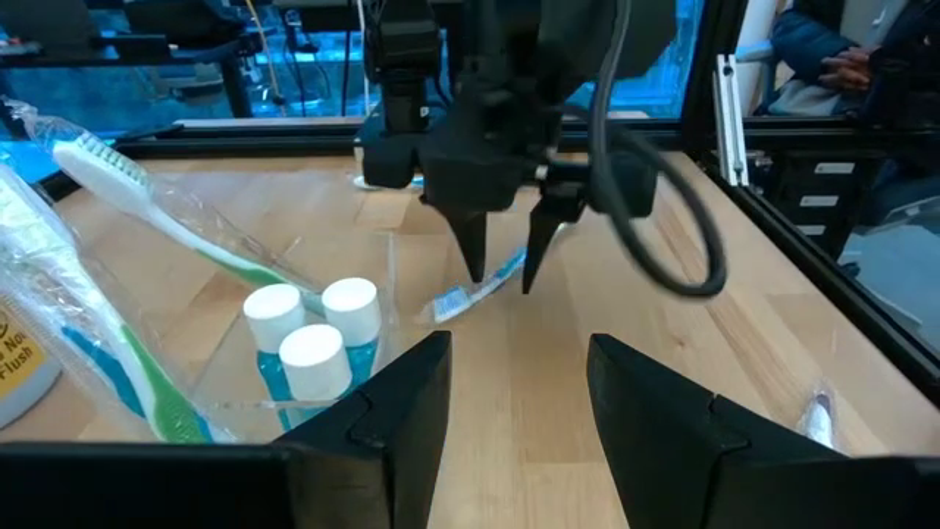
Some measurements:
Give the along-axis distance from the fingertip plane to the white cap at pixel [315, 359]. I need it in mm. Approximately 49 millimeters
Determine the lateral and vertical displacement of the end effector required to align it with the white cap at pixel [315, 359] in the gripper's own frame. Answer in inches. Left 2.6 inches, down 1.2 inches
